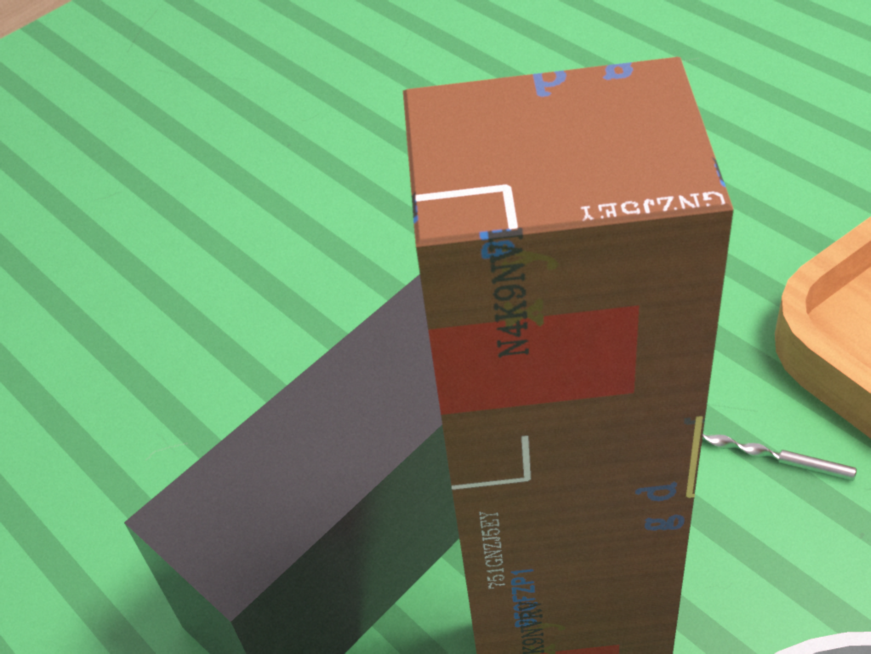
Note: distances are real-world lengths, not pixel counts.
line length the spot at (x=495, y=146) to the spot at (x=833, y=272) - 25.7 centimetres
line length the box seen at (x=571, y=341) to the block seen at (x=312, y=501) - 13.8 centimetres
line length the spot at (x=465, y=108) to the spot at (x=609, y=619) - 13.7 centimetres
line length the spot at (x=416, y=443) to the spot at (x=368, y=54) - 28.0 centimetres
